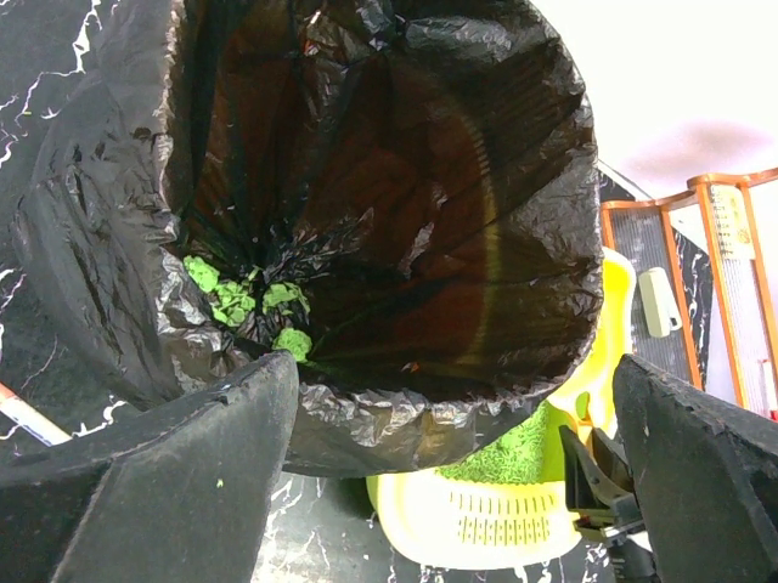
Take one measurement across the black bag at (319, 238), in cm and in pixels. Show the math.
Real size ≈ 28.4 cm
Endpoints: (17, 238), (598, 238)
Size in pixels = 598 - 17 = 581 px
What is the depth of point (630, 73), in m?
0.686
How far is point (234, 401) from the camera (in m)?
0.107
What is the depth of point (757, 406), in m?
0.728
